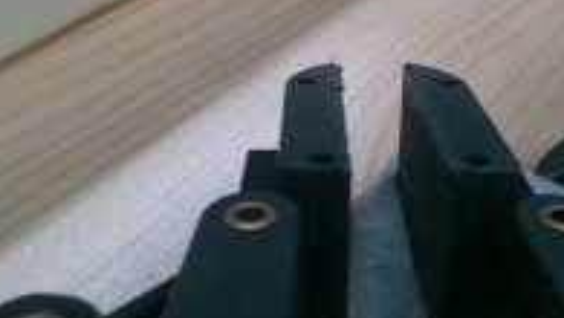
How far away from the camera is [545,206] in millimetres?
71

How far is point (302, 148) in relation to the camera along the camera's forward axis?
0.263 ft

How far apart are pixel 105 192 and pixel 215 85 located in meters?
0.038

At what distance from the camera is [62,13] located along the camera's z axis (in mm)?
151

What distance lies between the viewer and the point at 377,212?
10.4cm

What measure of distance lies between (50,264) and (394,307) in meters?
0.071

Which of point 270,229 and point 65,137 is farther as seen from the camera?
point 65,137

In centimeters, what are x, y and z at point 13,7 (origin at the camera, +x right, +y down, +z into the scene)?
(-6.0, -3.4, 13.9)

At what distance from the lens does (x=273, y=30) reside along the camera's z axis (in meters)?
0.168

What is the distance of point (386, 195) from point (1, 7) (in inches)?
3.63

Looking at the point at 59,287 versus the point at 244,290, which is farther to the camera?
the point at 59,287

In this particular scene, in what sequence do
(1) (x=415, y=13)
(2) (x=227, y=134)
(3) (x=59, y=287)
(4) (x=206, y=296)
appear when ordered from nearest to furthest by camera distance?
1. (4) (x=206, y=296)
2. (3) (x=59, y=287)
3. (2) (x=227, y=134)
4. (1) (x=415, y=13)

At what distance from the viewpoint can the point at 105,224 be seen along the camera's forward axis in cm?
13.3

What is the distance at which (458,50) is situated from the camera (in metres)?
0.170

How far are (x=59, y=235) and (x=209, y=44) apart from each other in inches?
2.41

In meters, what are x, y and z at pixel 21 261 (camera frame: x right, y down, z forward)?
(-0.050, 0.020, 0.127)

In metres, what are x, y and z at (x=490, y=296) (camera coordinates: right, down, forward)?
(0.025, 0.016, 0.077)

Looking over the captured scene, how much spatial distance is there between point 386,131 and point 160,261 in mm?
60

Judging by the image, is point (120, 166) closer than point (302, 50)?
Yes

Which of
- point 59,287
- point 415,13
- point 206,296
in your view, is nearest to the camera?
point 206,296

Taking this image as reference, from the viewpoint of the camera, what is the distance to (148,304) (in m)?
0.068

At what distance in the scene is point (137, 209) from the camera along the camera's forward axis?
13.5 centimetres

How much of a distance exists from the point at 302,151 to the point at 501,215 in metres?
0.025
